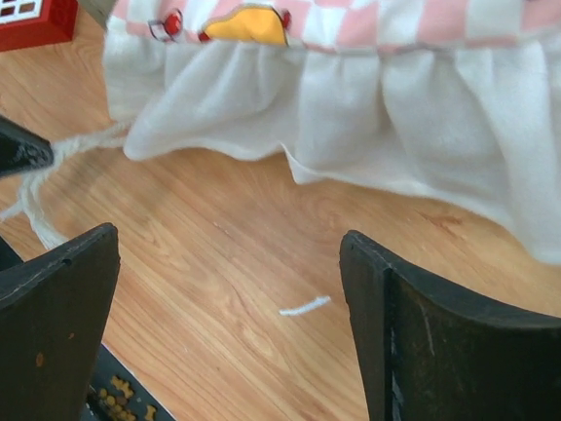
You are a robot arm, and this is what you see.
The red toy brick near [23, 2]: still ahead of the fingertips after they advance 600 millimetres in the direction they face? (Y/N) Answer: N
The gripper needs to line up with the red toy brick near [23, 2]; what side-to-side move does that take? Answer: 18.9 centimetres left
